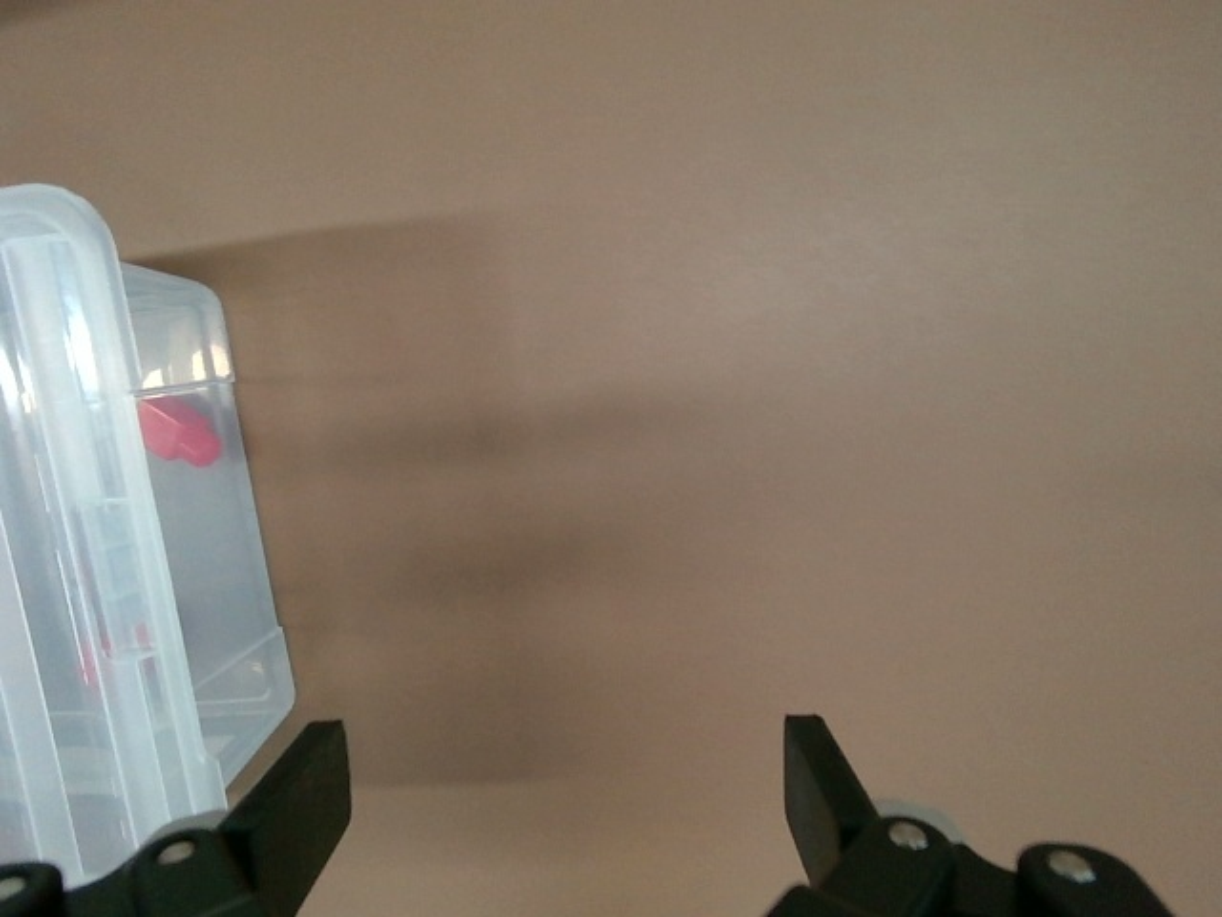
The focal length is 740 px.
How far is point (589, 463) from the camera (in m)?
0.517
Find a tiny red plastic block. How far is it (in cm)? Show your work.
Position in the image: (176, 430)
Edge pixels: (172, 458), (185, 402)
Span in pixels = sqrt((185 - 172)**2 + (458 - 402)**2) = 57 px
Physical span ~ 3.9 cm
Depth = focal length * physical span / span in pixels = 740 * 3.9 / 57 = 50.6 cm
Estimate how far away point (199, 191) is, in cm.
51.9
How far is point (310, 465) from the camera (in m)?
0.541
